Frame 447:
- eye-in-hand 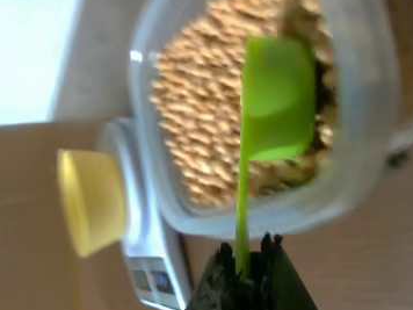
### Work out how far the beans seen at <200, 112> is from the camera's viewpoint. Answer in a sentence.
The beans seen at <200, 112> sit 193 millimetres from the camera.

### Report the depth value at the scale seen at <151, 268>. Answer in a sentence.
The scale seen at <151, 268> appears at a camera distance of 418 millimetres.

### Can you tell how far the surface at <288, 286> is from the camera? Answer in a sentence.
The camera is separated from the surface at <288, 286> by 70 millimetres.

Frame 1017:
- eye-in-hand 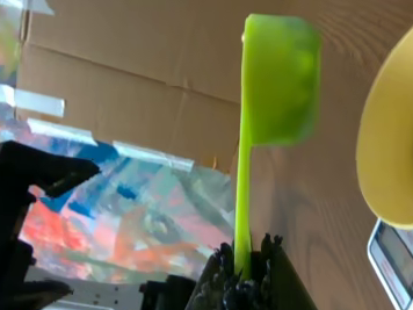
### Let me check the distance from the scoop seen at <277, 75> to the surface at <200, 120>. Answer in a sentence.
The direct distance between the scoop seen at <277, 75> and the surface at <200, 120> works out to 931 millimetres.

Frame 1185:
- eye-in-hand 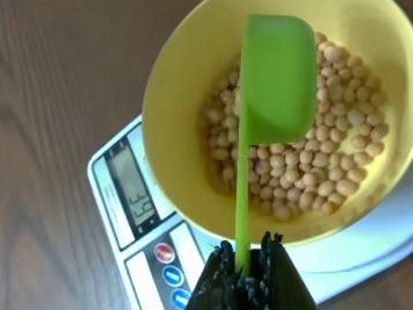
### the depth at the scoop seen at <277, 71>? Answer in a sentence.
Along the camera's viewing axis, the scoop seen at <277, 71> is 110 millimetres out.

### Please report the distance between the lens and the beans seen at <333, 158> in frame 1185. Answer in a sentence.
The beans seen at <333, 158> in frame 1185 lies at roughly 167 millimetres from the camera.

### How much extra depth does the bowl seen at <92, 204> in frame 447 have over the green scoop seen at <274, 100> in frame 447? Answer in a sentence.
The additional distance from the camera to the bowl seen at <92, 204> in frame 447, beyond the green scoop seen at <274, 100> in frame 447, is 256 millimetres.

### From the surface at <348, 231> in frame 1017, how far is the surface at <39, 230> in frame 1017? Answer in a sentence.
The surface at <39, 230> in frame 1017 lies at a distance from the surface at <348, 231> in frame 1017 of about 1088 millimetres.

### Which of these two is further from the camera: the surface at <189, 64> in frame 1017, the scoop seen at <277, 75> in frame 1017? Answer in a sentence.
Given the surface at <189, 64> in frame 1017 and the scoop seen at <277, 75> in frame 1017, the farther one from the lens is the surface at <189, 64> in frame 1017.

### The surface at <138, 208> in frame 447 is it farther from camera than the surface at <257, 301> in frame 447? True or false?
True

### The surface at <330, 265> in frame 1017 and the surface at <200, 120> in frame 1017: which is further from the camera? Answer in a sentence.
Depth comparison of the surface at <330, 265> in frame 1017 and the surface at <200, 120> in frame 1017: the farther is the surface at <200, 120> in frame 1017.

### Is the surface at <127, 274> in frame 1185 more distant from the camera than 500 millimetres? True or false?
False

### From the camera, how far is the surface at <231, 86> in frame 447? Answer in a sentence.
As far as I can tell, the surface at <231, 86> in frame 447 is 173 millimetres from the camera.

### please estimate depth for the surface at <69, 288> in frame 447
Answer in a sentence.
The camera sees the surface at <69, 288> in frame 447 at a depth of 1116 millimetres.

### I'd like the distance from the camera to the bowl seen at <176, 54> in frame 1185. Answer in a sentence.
The z-distance from the camera to the bowl seen at <176, 54> in frame 1185 is 181 millimetres.

